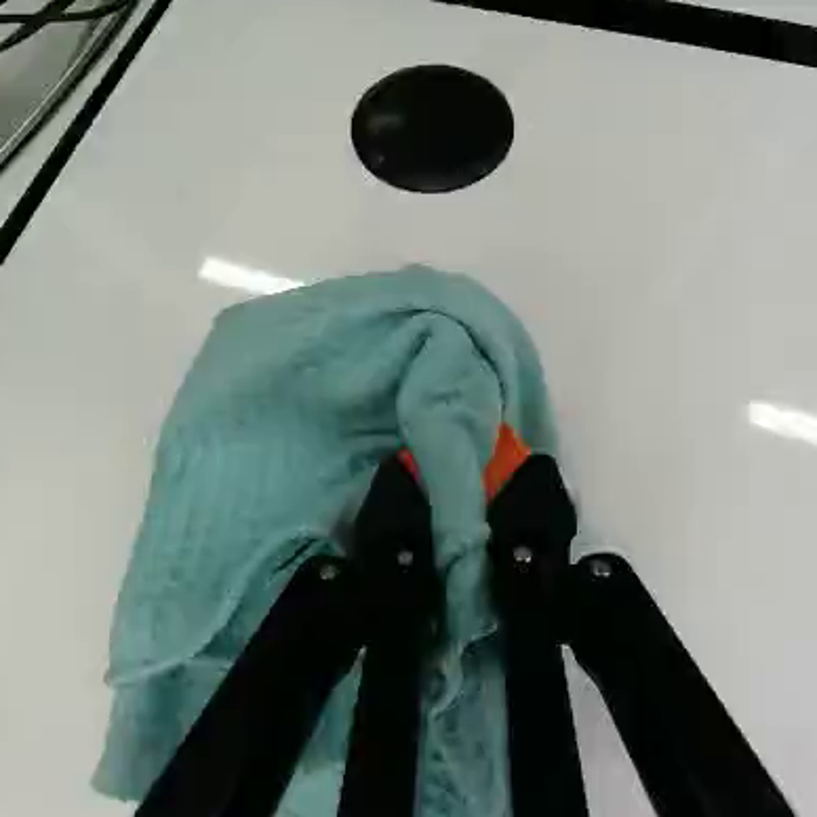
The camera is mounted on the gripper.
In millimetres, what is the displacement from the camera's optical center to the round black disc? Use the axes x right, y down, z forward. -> (-17, -128, 277)
